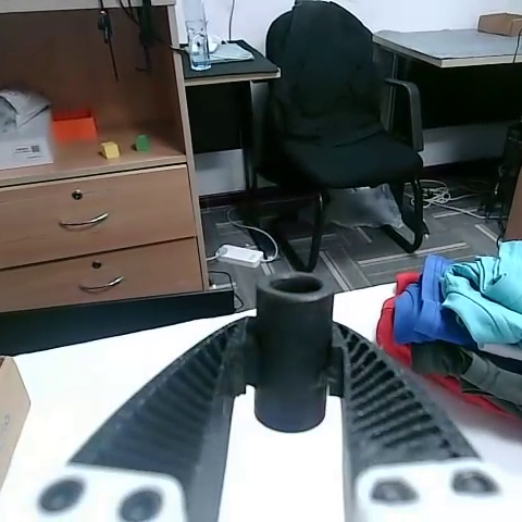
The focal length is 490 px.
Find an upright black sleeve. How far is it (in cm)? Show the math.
Pixel: (294, 353)
Endpoints: (257, 351), (332, 353)
Size in the image = sqrt((332 - 257)^2 + (353 - 351)^2) = 75 px
True size: about 1.9 cm
Distance = focal length * true size / size in the image = 490 * 1.9 / 75 = 12.4 cm
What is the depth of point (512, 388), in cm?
34.6
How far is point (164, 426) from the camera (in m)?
0.09
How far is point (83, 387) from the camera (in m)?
0.41
